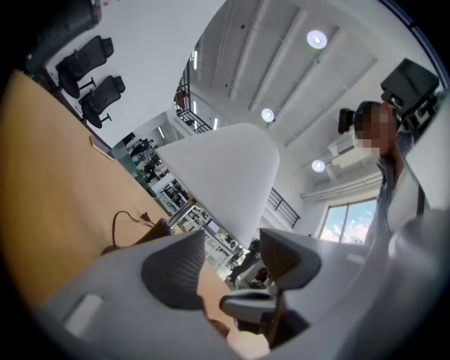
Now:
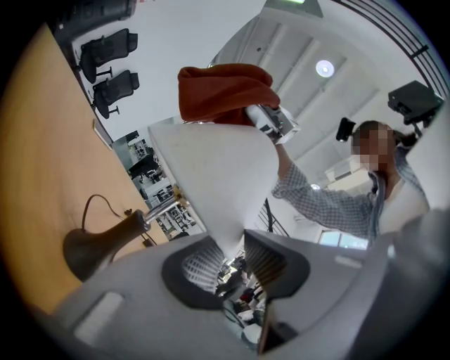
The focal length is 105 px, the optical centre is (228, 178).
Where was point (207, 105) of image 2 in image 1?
moved
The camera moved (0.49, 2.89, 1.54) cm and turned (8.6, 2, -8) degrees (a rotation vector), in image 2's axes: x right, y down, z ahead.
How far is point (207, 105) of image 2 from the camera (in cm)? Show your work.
Match in image 1: it moved, so can't triangulate
Depth by eye ≈ 10.9 cm
